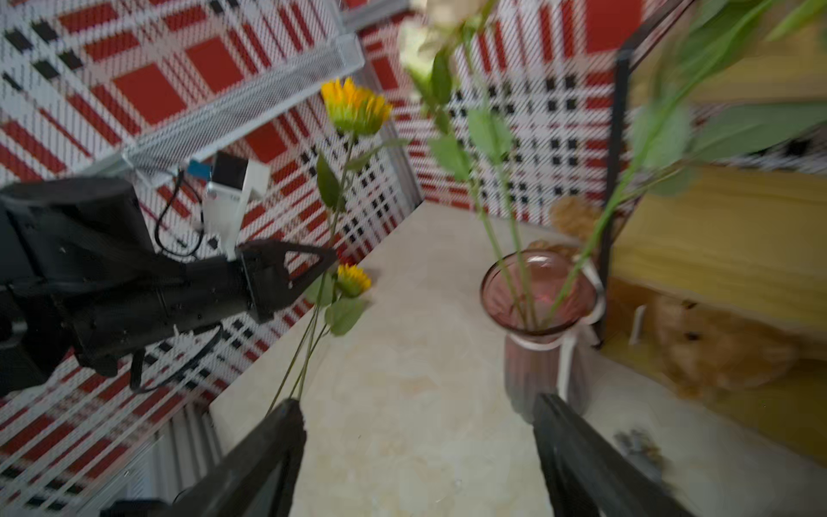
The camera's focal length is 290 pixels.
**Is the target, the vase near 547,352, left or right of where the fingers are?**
right

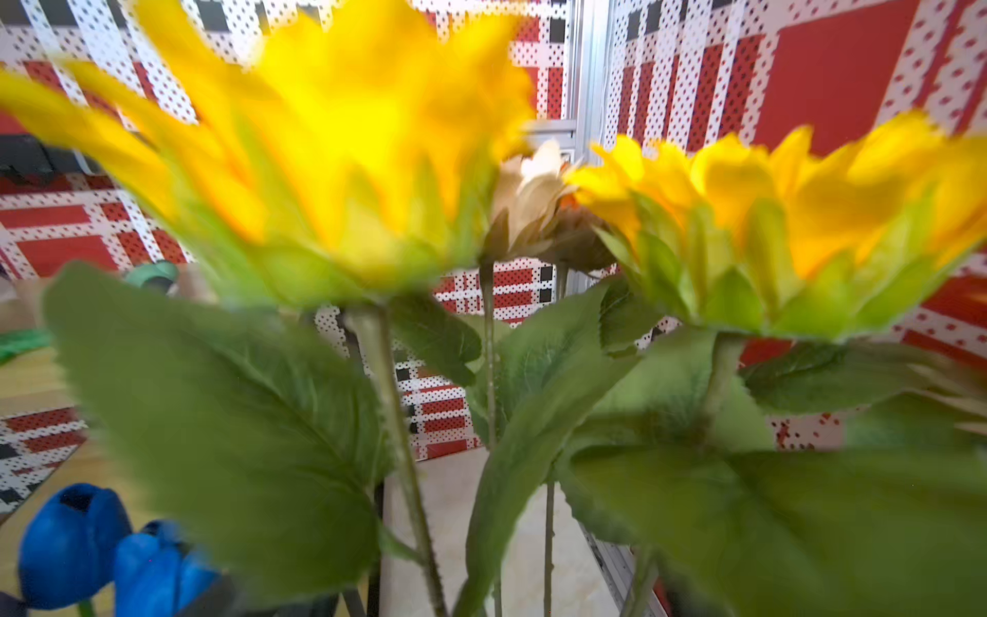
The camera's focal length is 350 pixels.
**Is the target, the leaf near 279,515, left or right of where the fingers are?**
left

